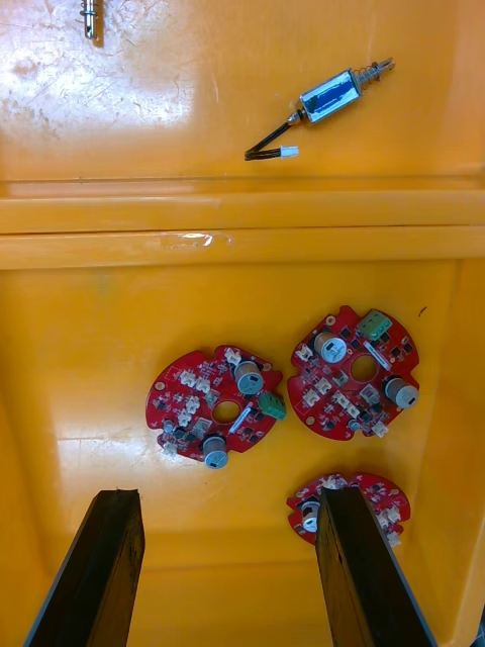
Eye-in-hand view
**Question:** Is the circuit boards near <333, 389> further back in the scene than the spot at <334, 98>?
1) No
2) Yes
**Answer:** 2

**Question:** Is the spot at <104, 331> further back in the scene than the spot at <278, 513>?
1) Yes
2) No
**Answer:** 2

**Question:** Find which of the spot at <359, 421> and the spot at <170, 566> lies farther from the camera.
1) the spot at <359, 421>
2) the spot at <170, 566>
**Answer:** 2

